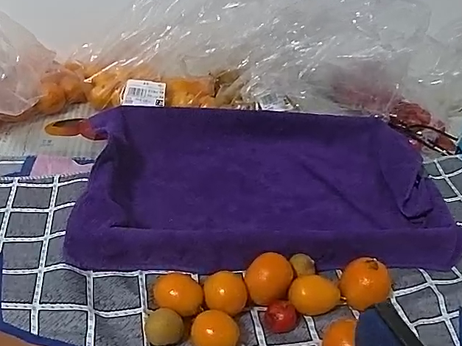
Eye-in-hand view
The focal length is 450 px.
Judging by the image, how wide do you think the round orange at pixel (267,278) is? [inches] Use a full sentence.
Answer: The true width of the round orange at pixel (267,278) is 1.4 in.
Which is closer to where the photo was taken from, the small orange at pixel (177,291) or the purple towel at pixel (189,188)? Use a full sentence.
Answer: In the depth comparison of the small orange at pixel (177,291) and the purple towel at pixel (189,188), the closer one is the small orange.
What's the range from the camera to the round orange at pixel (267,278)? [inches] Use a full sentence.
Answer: Measured from the camera, the round orange at pixel (267,278) is 12.8 in away.
